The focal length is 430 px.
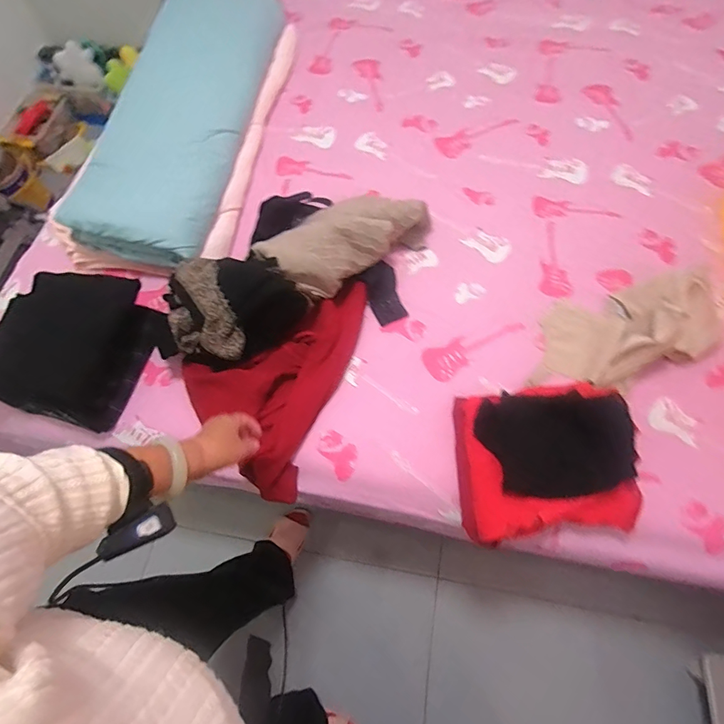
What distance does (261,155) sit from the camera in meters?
1.07

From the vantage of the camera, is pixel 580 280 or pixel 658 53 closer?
pixel 580 280

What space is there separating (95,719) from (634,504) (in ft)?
2.57

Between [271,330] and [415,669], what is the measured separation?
3.181ft

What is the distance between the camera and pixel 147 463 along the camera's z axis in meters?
0.46

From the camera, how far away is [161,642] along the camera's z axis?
29.0 cm

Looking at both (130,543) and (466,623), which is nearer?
(130,543)

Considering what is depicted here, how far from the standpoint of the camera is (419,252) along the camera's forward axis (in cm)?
97.2

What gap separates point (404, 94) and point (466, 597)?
138.6 centimetres

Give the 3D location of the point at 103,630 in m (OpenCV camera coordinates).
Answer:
(-0.166, 0.172, 0.277)

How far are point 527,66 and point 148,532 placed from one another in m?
1.43

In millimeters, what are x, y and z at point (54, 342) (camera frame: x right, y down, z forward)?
(-590, -37, 828)

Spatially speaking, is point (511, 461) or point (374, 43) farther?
point (374, 43)

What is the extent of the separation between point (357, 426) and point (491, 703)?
86.7cm

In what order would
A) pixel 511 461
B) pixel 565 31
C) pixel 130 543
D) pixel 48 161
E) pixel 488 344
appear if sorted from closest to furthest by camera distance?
pixel 130 543
pixel 511 461
pixel 488 344
pixel 565 31
pixel 48 161

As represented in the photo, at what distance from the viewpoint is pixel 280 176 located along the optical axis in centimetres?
107.6

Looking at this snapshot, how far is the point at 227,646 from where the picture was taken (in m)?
0.75

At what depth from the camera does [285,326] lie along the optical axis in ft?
2.74

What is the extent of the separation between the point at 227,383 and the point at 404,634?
0.88 m

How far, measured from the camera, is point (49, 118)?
1700 mm

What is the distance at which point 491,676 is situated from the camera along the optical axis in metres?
1.13

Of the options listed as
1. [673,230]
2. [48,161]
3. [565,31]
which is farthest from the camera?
[48,161]

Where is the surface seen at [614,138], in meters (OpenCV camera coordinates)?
(0.643, -0.571, 1.103)
